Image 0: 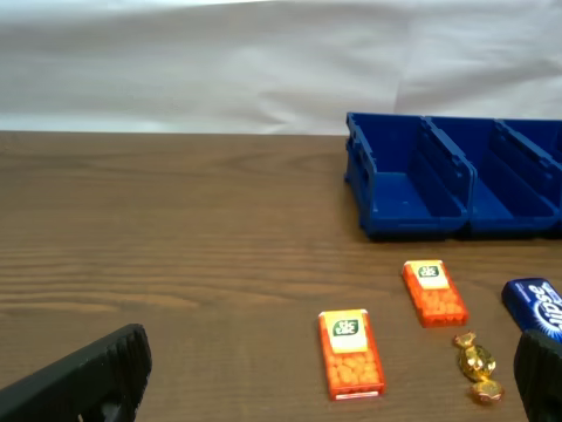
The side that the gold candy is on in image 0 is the right.
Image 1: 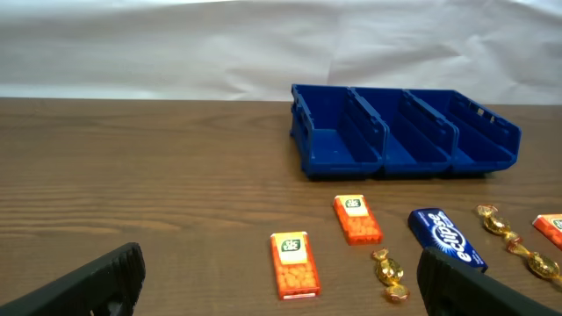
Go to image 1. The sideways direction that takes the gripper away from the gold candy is left.
